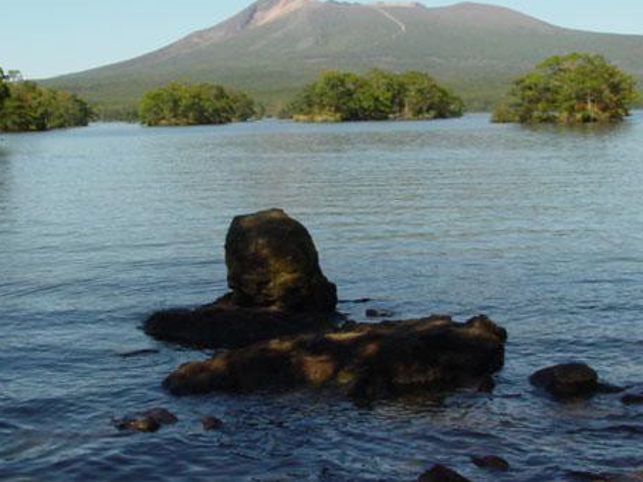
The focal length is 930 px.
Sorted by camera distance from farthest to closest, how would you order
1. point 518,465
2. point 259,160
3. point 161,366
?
1. point 259,160
2. point 161,366
3. point 518,465

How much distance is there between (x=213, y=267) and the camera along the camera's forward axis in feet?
84.9

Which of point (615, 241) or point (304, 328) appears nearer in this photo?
point (304, 328)

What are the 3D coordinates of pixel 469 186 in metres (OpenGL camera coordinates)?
(7.76, 2.88, -49.05)

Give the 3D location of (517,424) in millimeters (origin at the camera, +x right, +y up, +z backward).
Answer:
(2646, -2480, -12769)

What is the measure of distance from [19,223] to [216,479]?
1115 inches

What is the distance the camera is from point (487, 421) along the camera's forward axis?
42.4 feet

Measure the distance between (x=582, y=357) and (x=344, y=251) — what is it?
1296 cm

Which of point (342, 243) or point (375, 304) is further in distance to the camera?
point (342, 243)

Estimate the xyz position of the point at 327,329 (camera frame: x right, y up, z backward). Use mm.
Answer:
(103, -1636, -17313)

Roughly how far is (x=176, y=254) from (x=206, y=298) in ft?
22.0

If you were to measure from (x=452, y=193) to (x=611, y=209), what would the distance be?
9092 mm

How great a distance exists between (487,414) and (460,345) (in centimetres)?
218

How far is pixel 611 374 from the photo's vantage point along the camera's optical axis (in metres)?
15.2

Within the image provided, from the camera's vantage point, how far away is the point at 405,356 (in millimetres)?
14582

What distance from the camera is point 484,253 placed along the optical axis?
2759 cm

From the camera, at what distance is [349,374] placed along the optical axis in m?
14.3

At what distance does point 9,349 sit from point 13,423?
180 inches

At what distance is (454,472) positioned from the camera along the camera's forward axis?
1040cm

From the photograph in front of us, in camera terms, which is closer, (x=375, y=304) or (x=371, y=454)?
(x=371, y=454)

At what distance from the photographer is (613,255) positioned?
26.7 metres

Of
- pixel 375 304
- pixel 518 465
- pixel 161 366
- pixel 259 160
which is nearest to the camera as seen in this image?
pixel 518 465

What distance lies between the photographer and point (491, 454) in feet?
38.4
